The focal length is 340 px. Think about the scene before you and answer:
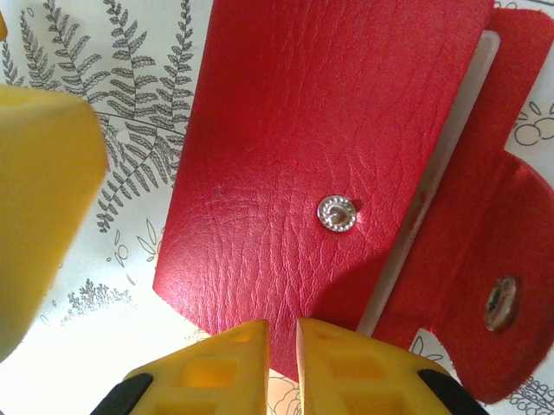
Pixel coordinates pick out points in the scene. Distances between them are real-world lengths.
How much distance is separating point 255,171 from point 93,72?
0.298 ft

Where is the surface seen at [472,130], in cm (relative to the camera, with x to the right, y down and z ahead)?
(4.4, -1.8, 7.7)

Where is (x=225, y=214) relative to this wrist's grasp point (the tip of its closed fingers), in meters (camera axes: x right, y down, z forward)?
(-0.017, -0.033, 0.005)

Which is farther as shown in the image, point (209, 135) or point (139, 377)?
point (209, 135)

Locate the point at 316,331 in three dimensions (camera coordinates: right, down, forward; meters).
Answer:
(0.009, 0.030, 0.081)

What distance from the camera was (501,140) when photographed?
0.247ft

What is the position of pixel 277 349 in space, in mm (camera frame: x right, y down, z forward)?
(-1, 41, 97)

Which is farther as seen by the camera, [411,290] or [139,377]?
[411,290]

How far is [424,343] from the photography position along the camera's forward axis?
94mm

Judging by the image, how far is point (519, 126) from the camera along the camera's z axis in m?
0.08

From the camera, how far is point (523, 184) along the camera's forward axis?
65 millimetres

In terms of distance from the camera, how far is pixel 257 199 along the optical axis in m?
0.09

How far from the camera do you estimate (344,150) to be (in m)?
0.08

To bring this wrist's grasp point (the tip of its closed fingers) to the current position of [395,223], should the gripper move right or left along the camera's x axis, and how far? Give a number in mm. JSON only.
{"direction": "right", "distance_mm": 25}

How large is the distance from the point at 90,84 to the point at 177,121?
0.155 feet

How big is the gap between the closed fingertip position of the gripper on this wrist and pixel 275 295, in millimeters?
11

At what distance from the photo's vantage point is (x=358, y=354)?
71 mm

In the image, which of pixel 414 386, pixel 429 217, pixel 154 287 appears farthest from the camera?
pixel 154 287

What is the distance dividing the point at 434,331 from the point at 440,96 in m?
0.06

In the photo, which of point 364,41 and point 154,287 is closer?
point 364,41

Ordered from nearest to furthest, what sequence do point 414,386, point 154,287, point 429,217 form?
point 414,386, point 429,217, point 154,287

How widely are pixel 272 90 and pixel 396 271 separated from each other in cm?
5.6

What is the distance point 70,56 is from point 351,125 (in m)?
0.13

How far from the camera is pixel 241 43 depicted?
0.09m

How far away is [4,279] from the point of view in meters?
0.04

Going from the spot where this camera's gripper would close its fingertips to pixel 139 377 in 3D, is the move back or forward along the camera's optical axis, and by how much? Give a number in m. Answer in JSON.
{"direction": "back", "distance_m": 0.030}
